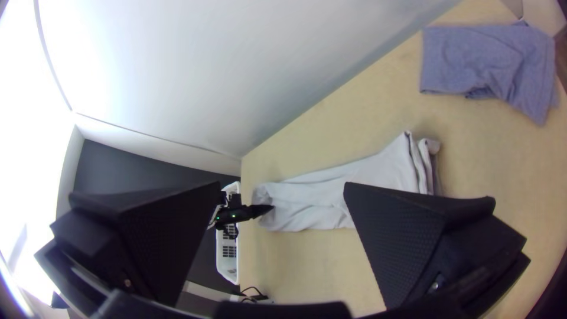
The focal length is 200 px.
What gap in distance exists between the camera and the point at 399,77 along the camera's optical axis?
0.398 metres

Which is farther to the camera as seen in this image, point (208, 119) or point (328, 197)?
point (208, 119)

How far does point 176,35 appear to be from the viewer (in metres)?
0.506

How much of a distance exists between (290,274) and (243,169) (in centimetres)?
60.4

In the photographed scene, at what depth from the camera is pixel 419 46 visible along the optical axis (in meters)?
0.356

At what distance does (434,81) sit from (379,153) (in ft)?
0.641

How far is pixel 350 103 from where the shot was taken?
0.517m

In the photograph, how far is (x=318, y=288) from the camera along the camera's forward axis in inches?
16.77

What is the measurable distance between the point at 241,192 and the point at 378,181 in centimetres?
73.7

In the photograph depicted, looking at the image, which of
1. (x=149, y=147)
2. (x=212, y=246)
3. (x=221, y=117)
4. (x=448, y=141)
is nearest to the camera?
(x=448, y=141)

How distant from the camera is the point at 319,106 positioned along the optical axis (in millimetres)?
625

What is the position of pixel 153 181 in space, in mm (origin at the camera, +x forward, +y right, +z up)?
(1541, -1185, -420)

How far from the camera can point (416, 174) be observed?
299 millimetres

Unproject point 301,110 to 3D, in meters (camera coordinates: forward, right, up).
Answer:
(0.903, 0.078, 0.111)

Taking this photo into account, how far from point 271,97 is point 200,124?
17.74 inches

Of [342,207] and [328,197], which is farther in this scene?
[328,197]

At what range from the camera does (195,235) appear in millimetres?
74

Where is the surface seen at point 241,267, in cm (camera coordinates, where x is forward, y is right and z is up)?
(80.4, -20.3, -62.8)

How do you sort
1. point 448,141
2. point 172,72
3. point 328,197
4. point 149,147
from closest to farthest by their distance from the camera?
point 448,141, point 328,197, point 172,72, point 149,147

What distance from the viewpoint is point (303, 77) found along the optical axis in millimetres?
708

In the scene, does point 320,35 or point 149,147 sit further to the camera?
point 149,147

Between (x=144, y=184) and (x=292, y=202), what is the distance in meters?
1.566

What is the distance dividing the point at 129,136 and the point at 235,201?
3.560ft
